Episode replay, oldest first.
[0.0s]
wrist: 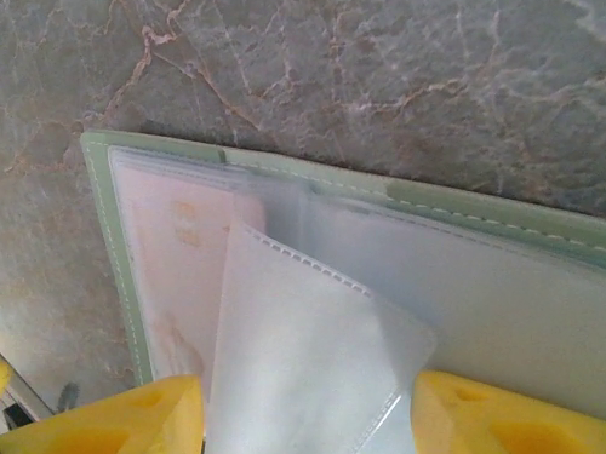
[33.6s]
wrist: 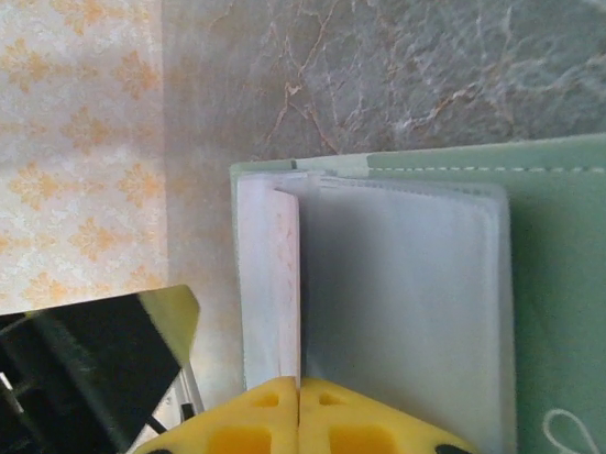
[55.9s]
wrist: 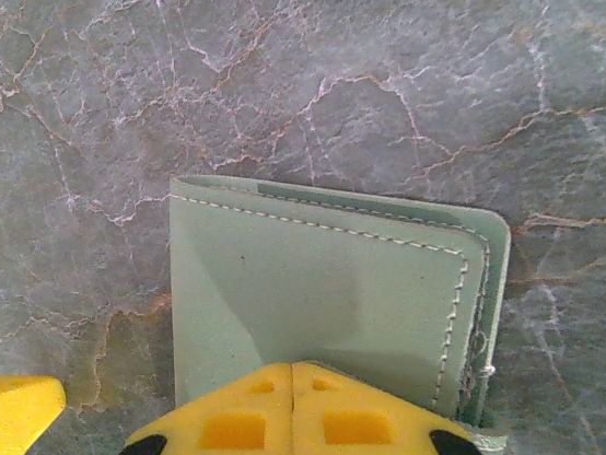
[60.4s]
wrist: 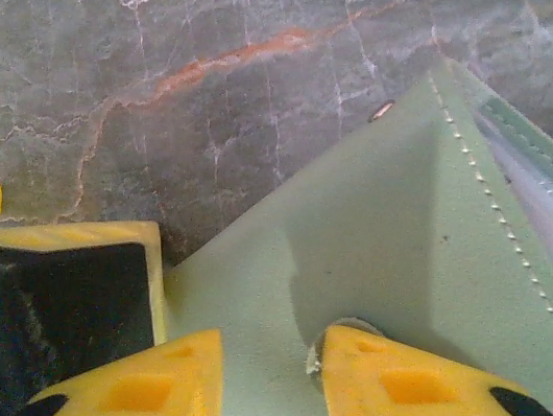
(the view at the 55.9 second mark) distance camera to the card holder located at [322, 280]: 4 in
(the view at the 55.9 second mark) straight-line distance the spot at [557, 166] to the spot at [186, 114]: 4 in
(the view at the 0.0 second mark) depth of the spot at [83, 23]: 5 in
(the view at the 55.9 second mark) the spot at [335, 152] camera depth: 4 in
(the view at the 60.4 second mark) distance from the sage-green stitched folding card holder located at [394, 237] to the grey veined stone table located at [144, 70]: 4 in
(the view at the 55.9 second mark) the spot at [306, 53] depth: 4 in
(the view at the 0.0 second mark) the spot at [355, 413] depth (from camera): 4 in
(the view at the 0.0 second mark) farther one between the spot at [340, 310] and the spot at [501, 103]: the spot at [340, 310]
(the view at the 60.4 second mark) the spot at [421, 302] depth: 3 in
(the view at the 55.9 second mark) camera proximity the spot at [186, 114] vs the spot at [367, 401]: the spot at [367, 401]
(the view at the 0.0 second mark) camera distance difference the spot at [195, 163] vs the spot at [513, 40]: 2 in
